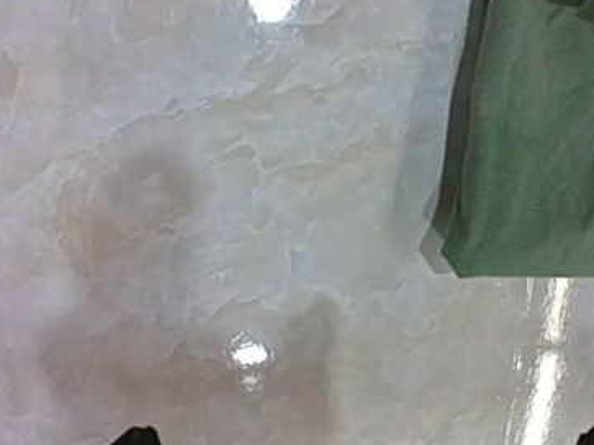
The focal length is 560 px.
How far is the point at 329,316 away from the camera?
0.260 meters

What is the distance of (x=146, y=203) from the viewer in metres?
0.236

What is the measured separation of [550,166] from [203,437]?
0.697ft

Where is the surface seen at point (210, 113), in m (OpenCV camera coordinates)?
(-0.037, -0.045, 0.231)

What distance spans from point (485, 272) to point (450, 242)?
0.070 feet

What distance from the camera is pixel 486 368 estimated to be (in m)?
0.281

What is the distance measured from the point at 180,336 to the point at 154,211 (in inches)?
2.32

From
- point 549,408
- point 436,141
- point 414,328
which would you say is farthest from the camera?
point 549,408

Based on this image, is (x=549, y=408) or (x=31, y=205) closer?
(x=31, y=205)

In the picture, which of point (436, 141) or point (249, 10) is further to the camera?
point (436, 141)

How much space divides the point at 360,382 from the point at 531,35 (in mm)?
184

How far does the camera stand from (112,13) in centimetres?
21.5

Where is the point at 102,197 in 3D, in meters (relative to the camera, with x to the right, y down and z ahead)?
(-0.084, -0.010, 0.232)

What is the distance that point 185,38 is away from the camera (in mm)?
222

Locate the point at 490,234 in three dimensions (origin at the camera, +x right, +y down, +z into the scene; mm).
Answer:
(82, 6, 229)

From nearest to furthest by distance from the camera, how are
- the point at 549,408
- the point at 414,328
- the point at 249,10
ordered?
the point at 249,10
the point at 414,328
the point at 549,408

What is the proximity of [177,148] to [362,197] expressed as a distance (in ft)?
0.277

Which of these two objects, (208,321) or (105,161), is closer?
(105,161)

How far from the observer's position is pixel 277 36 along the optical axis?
0.744ft

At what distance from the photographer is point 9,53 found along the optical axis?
21.2 centimetres

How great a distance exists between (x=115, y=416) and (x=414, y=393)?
0.499ft

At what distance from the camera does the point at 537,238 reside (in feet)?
0.762

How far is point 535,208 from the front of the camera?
0.758ft
